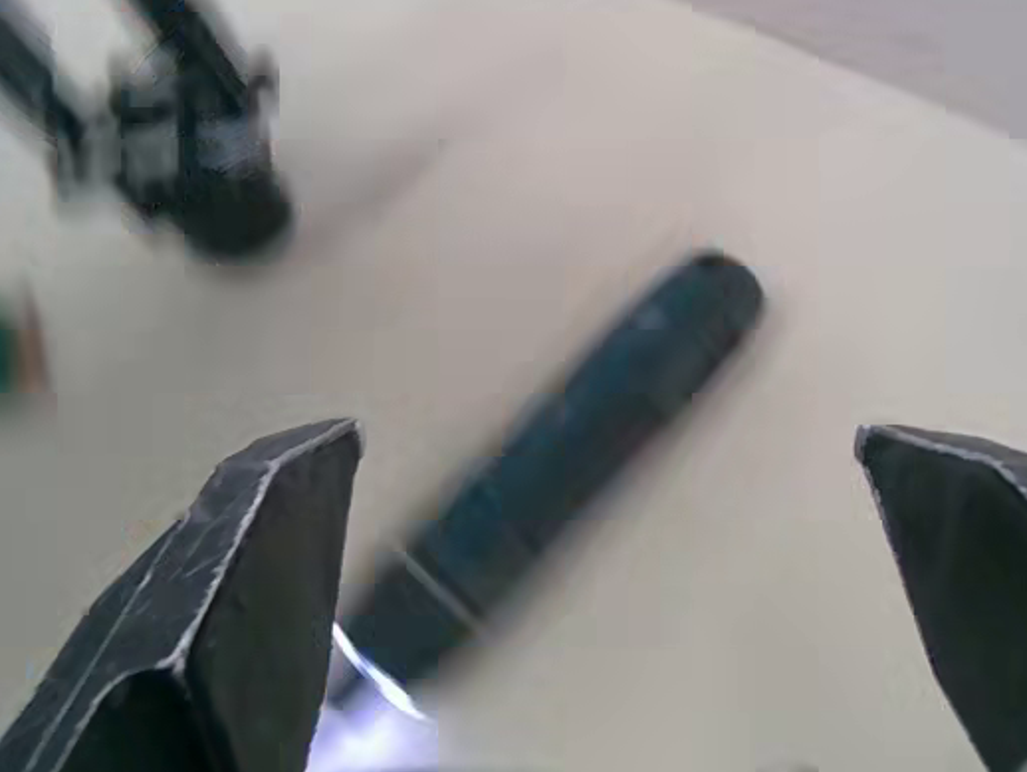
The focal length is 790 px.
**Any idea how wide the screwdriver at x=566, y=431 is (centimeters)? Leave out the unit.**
3.1

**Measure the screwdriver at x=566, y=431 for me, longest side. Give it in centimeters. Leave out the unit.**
16.3

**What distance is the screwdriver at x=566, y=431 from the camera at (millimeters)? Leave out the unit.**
234

